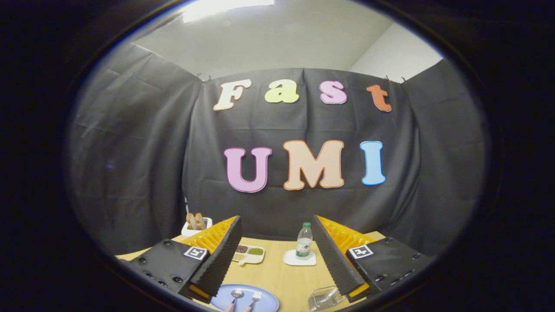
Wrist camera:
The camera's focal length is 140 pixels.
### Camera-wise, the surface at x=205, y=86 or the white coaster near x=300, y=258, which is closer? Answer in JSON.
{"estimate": "white coaster near x=300, y=258"}

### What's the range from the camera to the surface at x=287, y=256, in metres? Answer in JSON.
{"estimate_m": 0.496}

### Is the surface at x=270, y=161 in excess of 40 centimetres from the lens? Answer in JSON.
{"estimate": true}

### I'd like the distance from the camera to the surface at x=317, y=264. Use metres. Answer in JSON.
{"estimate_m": 0.416}

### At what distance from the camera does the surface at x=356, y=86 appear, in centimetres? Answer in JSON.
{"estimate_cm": 78.4}

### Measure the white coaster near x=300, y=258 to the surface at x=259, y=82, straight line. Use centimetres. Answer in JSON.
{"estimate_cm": 123.3}

